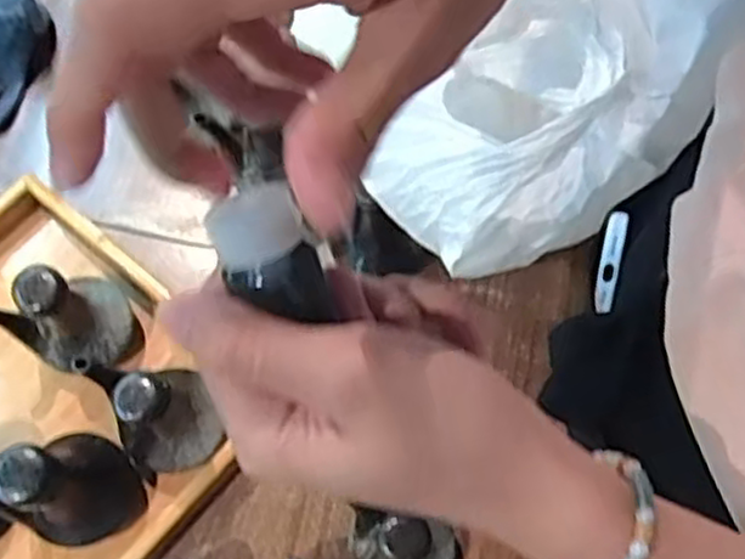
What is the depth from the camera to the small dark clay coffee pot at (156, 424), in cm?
52.8
